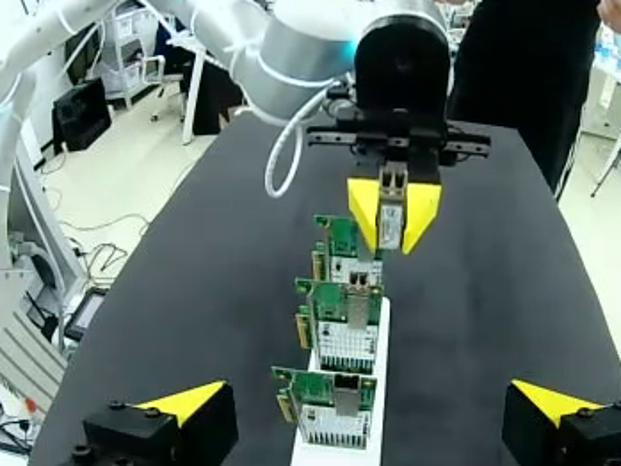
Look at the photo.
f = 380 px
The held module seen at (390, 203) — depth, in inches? Roughly 7.9 inches from the viewpoint.
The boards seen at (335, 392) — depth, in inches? Roughly 8.5 inches from the viewpoint.
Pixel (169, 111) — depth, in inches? Roughly 121.3 inches from the viewpoint.
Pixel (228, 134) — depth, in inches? Roughly 31.8 inches from the viewpoint.
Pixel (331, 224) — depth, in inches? Roughly 12.9 inches from the viewpoint.
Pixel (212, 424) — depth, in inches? Roughly 3.6 inches from the viewpoint.
